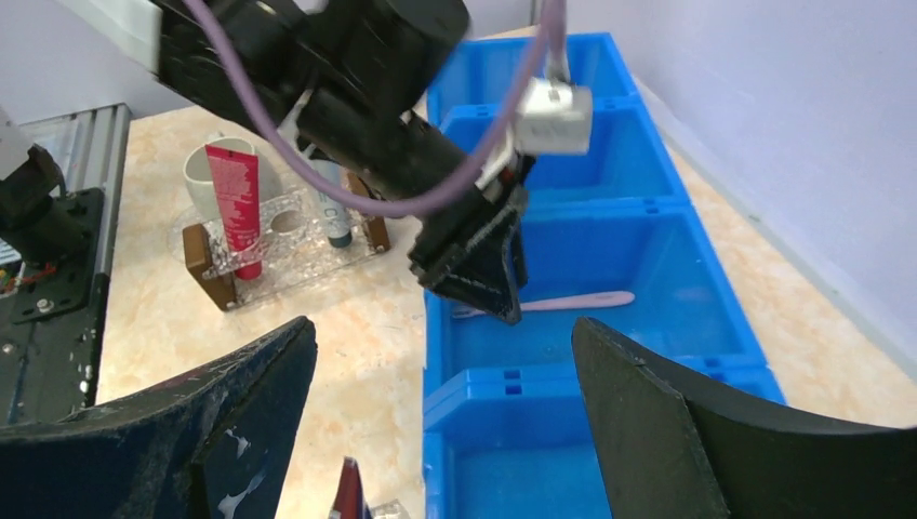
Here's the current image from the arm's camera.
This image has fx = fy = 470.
### Check whether the red tube at (234, 167) sits less than 20 centimeters away from the jaw tips.
A: No B: Yes
A

### Distance, please: fingertips to the toothbrush at (602, 300).
A: 34.8 centimeters B: 66.8 centimeters C: 9.4 centimeters D: 18.1 centimeters
A

